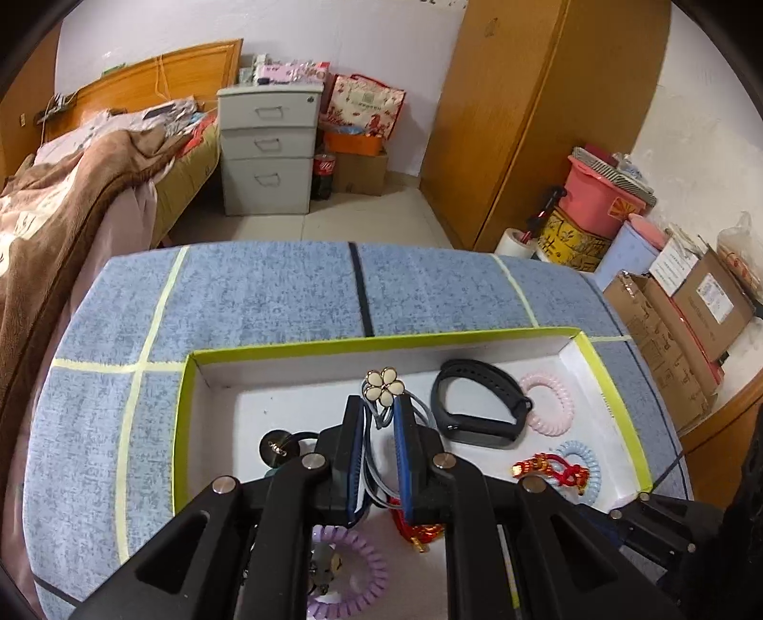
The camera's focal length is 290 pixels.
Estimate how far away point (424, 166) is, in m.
1.483
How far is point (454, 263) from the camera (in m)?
0.265
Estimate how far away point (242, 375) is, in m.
0.146
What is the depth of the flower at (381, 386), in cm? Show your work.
Real span ≈ 1.8 cm
Edge pixels: (369, 400), (396, 370)
Apparent span = √((396 - 369)² + (400 - 370)²) = 40 px
Depth = focal length × real span / apparent span = 290 × 1.8 / 40 = 13.1 cm
